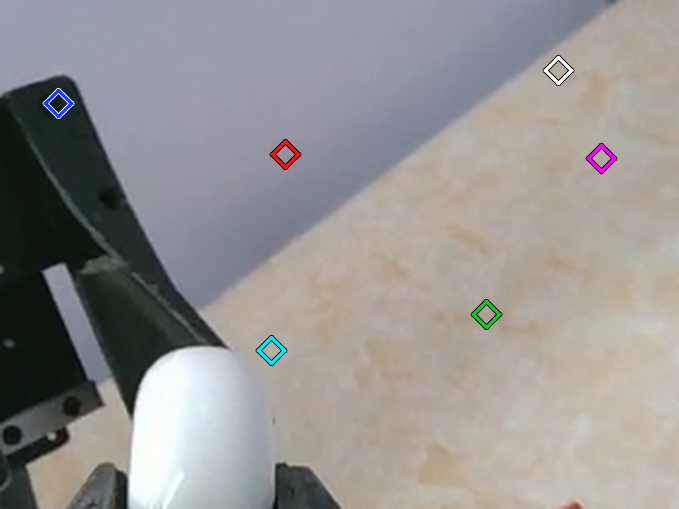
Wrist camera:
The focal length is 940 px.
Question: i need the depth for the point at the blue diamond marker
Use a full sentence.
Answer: From where the picture was taken, the point at the blue diamond marker is about 256mm away.

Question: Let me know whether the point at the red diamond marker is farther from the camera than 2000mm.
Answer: no

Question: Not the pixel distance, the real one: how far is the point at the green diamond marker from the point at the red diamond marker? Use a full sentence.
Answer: The distance separating the point at the green diamond marker and the point at the red diamond marker is roughly 297mm.

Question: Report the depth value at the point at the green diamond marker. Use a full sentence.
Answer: Looking through the camera, the point at the green diamond marker is about 622mm away.

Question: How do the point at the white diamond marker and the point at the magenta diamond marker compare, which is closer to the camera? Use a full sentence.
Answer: Between the point at the white diamond marker and the point at the magenta diamond marker, the one more in the foreground is the point at the magenta diamond marker.

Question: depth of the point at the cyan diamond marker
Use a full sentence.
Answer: The z-distance from the camera to the point at the cyan diamond marker is 704mm.

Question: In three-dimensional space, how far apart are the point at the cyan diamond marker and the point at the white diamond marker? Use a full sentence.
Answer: The straight-line distance between the point at the cyan diamond marker and the point at the white diamond marker is 349mm.

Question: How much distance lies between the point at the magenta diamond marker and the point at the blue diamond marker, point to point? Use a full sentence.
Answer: The direct distance between the point at the magenta diamond marker and the point at the blue diamond marker works out to 515mm.

